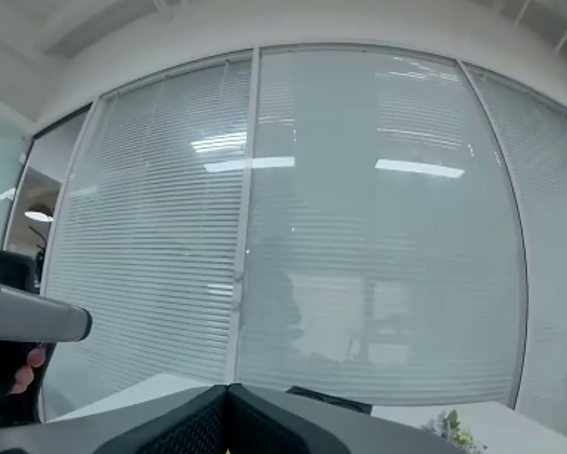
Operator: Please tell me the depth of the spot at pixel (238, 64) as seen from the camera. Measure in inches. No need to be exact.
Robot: 41
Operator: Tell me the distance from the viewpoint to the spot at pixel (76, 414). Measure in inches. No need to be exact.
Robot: 9
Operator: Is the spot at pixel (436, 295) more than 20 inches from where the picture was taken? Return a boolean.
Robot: true
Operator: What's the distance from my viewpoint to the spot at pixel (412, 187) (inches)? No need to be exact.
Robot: 30
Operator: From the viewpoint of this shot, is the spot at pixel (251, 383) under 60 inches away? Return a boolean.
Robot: true
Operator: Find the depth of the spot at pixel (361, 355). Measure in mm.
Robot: 601
